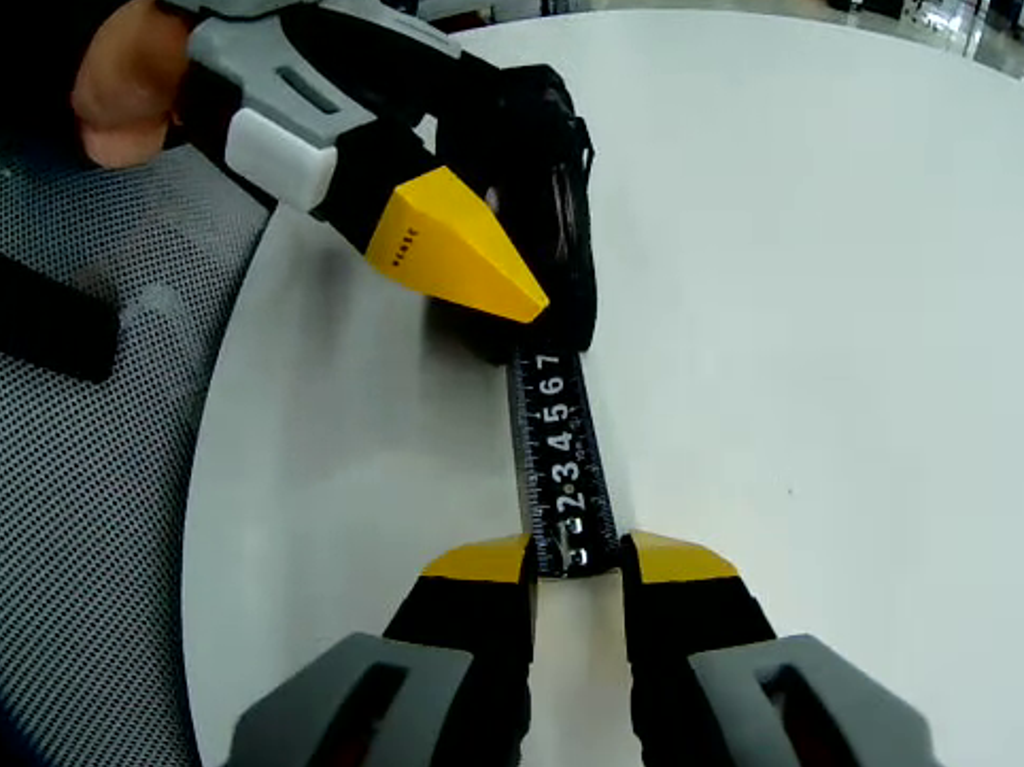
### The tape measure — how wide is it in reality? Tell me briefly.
The tape measure is roughly 1.0 inches across.

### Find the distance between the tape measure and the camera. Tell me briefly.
The camera is separated from the tape measure by 4.7 inches.

